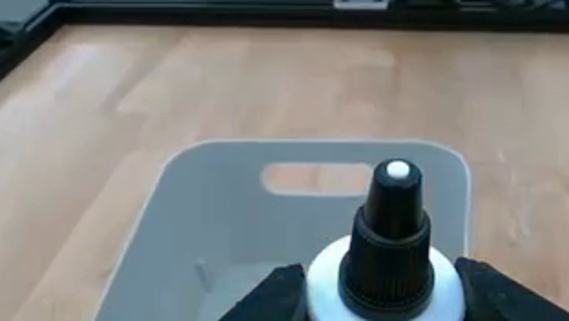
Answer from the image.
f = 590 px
### Which is at a greater distance from the camera, pixel <520, 112> or pixel <557, 24>?
pixel <557, 24>

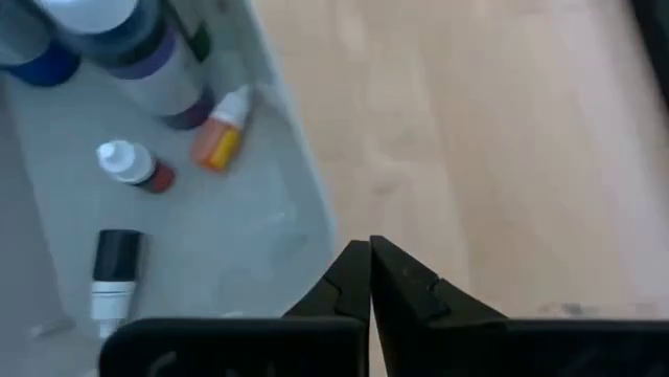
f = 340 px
### Which is at a greater distance from the camera, pixel <571, 185> or pixel <217, 312>?
pixel <571, 185>

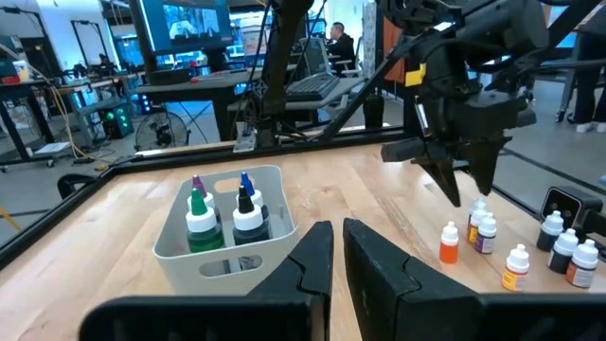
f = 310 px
### Which is at a greater distance from the camera, pixel <490, 203> or pixel <17, 206>?
pixel <17, 206>

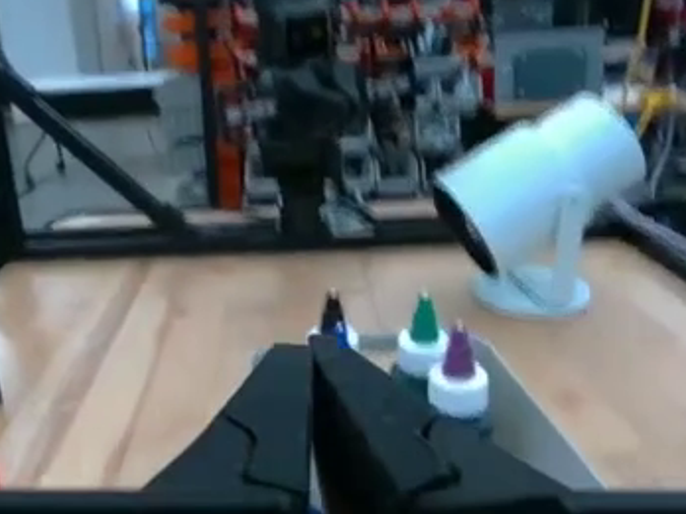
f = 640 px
### Which is at a greater distance from the camera, pixel <562, 125> or pixel <401, 4>?
pixel <401, 4>

